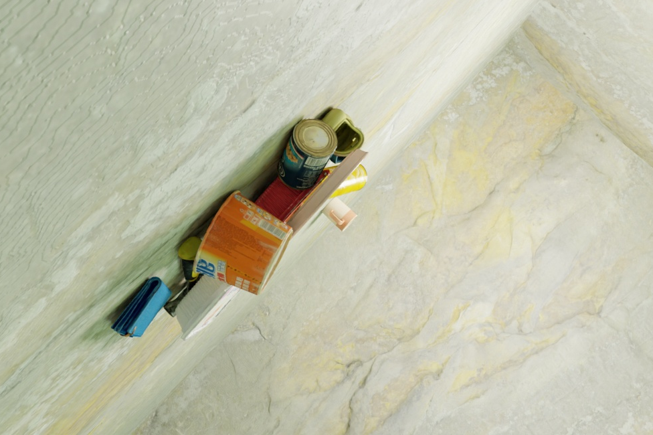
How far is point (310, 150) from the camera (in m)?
0.979
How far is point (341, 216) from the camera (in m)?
2.198
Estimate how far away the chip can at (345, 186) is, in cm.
133.4
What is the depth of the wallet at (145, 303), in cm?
100.2
